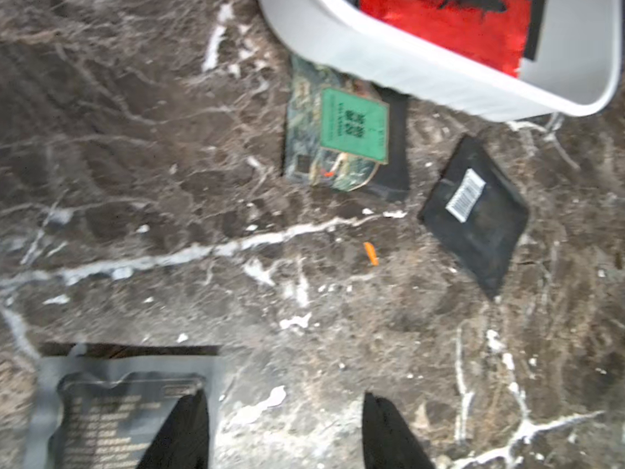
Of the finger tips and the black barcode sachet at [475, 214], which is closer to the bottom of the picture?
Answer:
the finger tips
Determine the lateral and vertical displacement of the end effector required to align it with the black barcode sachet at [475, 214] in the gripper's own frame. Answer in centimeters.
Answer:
right by 13.0 centimeters, down by 3.9 centimeters
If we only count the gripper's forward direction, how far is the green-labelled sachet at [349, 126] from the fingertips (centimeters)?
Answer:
15.6 centimeters
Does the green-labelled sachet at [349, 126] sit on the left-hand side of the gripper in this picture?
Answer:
no
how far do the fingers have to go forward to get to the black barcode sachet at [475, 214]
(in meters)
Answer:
0.173 meters
